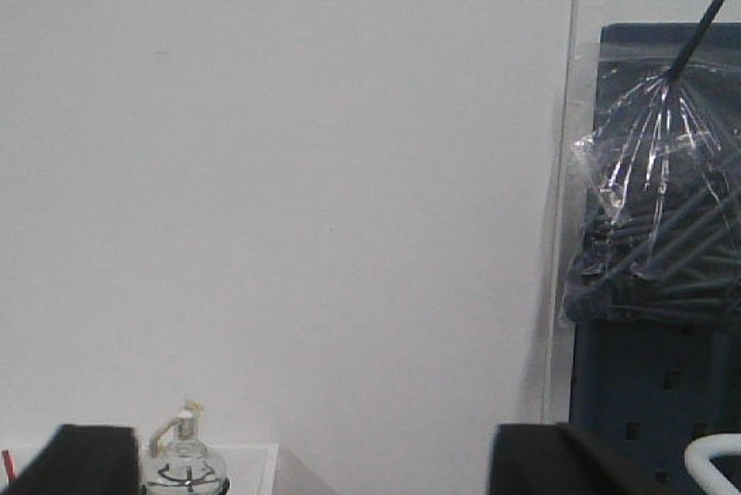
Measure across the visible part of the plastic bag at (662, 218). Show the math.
True span: about 26.2 cm
Endpoints: (656, 320), (674, 47)
Apparent span = sqrt((674 - 656)^2 + (320 - 47)^2) = 274 px
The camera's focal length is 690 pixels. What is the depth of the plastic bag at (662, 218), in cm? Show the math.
Distance from the camera = focal length * true span / apparent span = 690 * 26.2 / 274 = 66.0 cm
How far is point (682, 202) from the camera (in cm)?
65.3
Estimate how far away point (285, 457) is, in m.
0.784
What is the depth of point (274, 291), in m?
0.743
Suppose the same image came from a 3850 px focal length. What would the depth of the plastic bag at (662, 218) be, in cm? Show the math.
Distance from the camera = focal length * true span / apparent span = 3850 * 26.2 / 274 = 368.1 cm
